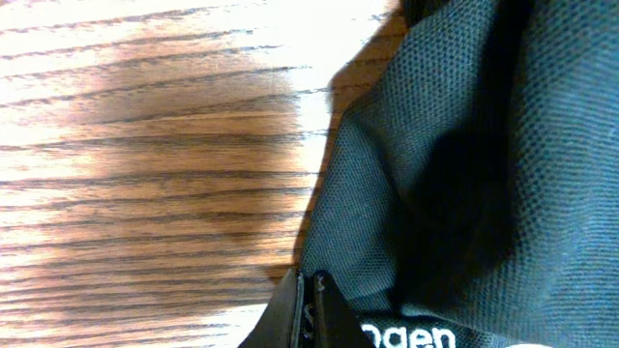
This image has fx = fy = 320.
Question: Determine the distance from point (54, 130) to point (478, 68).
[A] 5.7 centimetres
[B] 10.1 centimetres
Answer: B

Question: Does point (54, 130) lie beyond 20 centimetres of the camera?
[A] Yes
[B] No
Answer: B

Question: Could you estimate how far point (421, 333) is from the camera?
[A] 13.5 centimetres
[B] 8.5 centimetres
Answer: B

